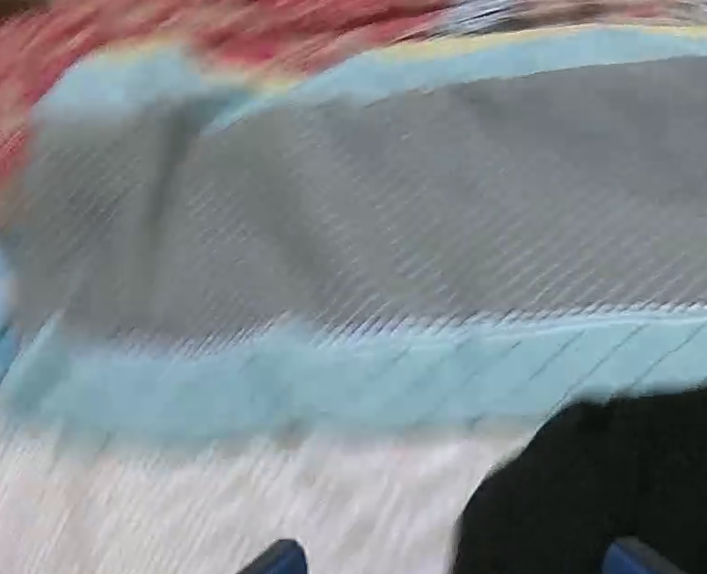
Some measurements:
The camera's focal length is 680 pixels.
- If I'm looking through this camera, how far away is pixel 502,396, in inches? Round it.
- 14 in
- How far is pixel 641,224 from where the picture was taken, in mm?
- 454 mm
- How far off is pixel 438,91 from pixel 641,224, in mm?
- 207 mm
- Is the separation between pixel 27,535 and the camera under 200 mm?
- No
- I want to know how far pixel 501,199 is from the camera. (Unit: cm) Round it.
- 50 cm
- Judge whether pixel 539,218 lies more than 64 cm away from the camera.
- No
